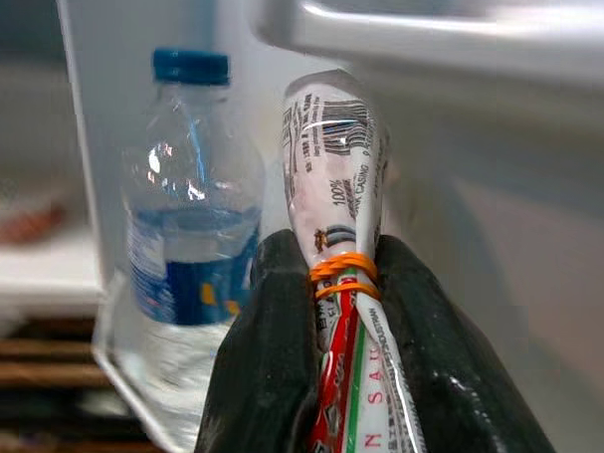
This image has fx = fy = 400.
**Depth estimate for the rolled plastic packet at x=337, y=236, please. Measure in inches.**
3.0 inches

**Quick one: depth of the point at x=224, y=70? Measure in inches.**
6.3 inches

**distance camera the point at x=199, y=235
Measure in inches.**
6.7 inches

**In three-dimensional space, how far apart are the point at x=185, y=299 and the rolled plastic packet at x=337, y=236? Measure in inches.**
4.9 inches

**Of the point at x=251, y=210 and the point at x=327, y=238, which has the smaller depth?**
the point at x=327, y=238

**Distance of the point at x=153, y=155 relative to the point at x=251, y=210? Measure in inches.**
1.8 inches

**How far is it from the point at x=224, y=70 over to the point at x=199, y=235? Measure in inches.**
2.7 inches

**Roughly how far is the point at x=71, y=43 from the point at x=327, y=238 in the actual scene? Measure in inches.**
7.7 inches

